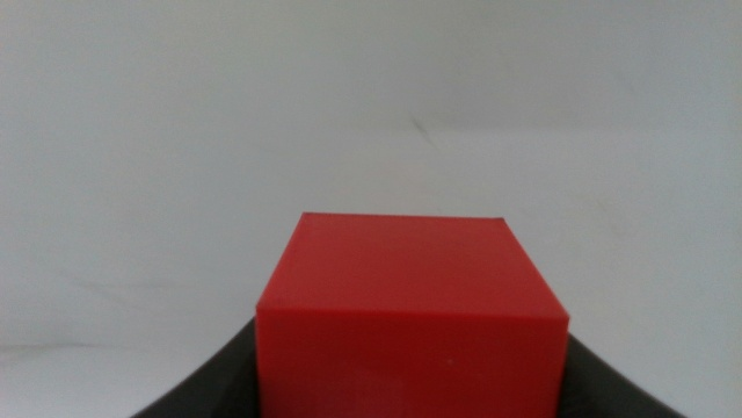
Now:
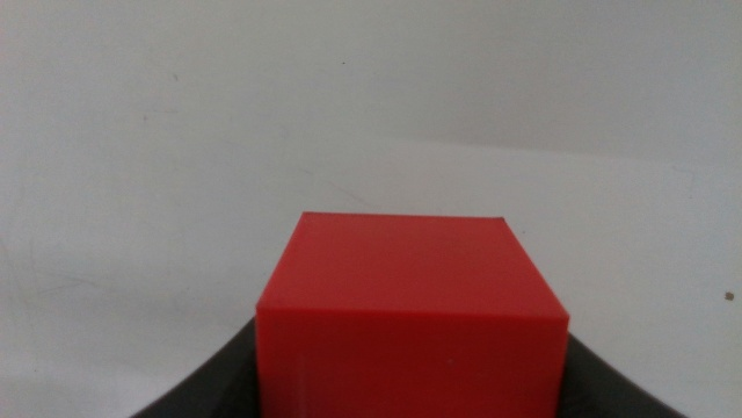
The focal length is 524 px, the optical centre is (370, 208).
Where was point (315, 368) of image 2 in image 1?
moved
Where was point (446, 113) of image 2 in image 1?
[36, 106]
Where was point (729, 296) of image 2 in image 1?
hidden
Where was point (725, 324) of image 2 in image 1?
hidden
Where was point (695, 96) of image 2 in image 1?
[272, 75]
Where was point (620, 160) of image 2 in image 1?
[217, 142]
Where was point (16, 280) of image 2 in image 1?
out of view
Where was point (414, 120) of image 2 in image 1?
[5, 116]
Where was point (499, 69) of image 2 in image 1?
[77, 58]
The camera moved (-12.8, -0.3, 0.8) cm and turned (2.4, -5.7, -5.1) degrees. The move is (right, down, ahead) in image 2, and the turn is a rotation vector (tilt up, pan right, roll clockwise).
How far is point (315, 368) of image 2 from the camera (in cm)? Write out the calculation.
Match in image 1: it moved, so can't triangulate
Estimated depth: about 9.1 cm
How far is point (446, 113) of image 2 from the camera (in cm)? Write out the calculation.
Match in image 1: (36, 106)
Lens distortion: small
With the camera's turn undone = (36, 106) rotated by (-2.4, 5.7, 5.1) degrees = (116, 108)
Disparity in x = 116 - 446 = -330 px
Pixels from centre = 116 - 370 = -254 px
Depth = (focal length * move right - pixels from centre * move ahead) / disparity = (524 * (-12.8) - (-254) * 0.8) / (-330) = (-6707.2 - (-203.2)) / (-330) = -6504 / (-330) = 19.7 cm
